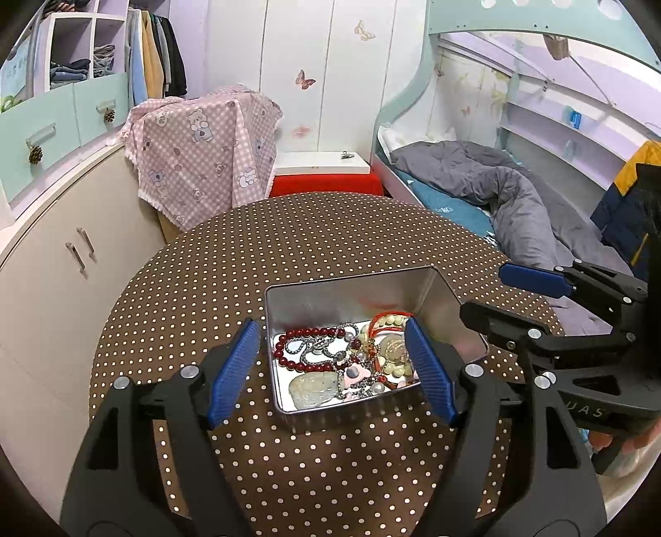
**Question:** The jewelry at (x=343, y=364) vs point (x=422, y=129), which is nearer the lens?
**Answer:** The jewelry at (x=343, y=364).

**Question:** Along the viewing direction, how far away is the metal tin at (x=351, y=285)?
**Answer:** ~194 mm.

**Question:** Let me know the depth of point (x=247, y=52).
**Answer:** ~1070 mm.

